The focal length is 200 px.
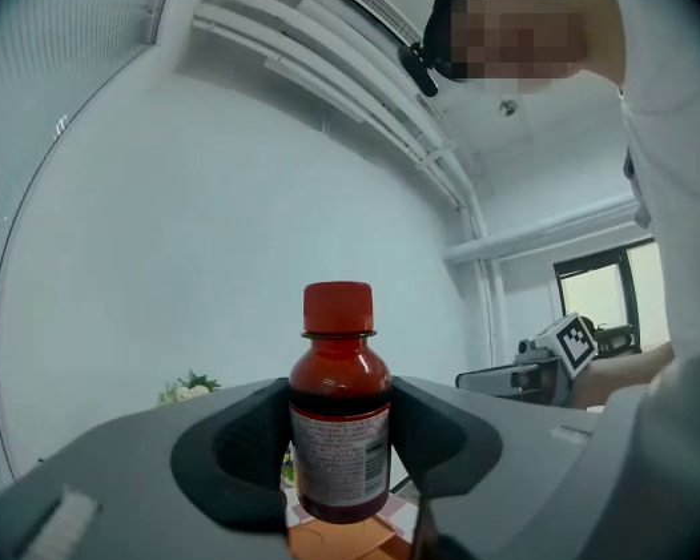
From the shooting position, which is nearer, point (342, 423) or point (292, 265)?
point (342, 423)

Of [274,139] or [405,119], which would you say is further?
[405,119]

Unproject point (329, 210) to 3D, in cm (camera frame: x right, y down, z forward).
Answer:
(-12.0, -40.8, 114.0)

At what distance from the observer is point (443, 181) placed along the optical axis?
75.97 inches

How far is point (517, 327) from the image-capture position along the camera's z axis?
183.3 cm

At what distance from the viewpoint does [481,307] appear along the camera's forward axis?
6.740 ft

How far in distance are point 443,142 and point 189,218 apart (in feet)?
6.339

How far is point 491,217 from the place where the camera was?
205.8 centimetres

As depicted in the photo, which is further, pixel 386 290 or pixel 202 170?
pixel 386 290

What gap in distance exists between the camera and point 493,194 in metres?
2.064

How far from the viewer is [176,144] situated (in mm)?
598

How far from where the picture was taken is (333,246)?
1.106m

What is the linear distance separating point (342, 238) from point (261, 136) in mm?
750

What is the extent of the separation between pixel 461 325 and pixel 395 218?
151.8cm

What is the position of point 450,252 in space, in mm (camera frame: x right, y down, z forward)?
(1143, -317, 2147)

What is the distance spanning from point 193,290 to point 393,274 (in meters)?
1.209

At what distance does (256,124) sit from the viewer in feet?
2.935

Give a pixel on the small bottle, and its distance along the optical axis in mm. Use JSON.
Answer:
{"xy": [340, 409], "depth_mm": 79}
